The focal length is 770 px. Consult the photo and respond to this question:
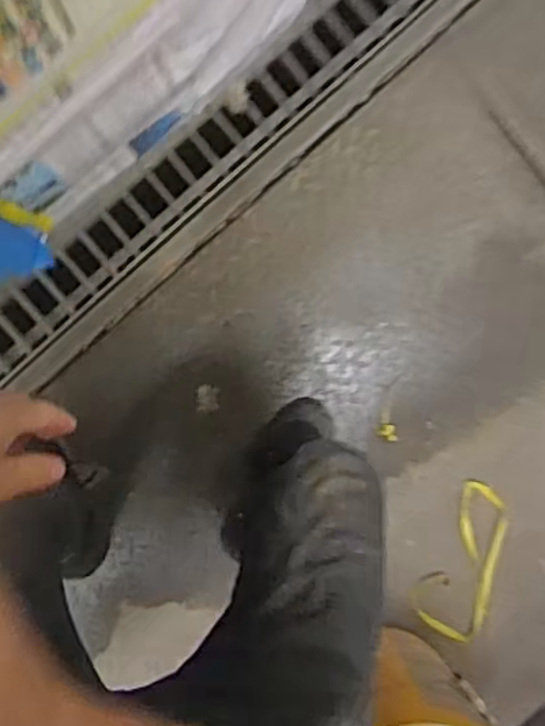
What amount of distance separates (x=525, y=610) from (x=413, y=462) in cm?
28.5

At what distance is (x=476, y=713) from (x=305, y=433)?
1.424 ft

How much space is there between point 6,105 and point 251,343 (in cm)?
69.0

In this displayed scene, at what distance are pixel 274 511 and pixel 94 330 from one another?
51.3 cm

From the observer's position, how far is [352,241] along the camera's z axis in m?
1.108

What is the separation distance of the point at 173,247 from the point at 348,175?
26.8 cm

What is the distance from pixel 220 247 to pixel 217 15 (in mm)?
515

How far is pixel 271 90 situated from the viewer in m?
1.101

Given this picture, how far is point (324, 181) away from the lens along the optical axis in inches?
42.92

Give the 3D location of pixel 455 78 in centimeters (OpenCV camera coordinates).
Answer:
(25.5, -39.8, 108.7)

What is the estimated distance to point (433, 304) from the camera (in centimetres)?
112.7

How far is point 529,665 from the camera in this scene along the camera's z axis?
1.167 meters

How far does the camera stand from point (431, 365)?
114.2 centimetres

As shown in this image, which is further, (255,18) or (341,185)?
(341,185)

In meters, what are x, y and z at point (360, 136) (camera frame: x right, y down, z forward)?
(0.124, -0.319, 1.095)

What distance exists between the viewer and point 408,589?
3.903 feet

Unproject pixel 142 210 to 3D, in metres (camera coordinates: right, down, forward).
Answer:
(-0.184, -0.215, 1.086)

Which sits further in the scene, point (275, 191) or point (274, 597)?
point (275, 191)

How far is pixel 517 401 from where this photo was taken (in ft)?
3.762

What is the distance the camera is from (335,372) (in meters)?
1.133

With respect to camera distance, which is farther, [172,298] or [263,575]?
[172,298]
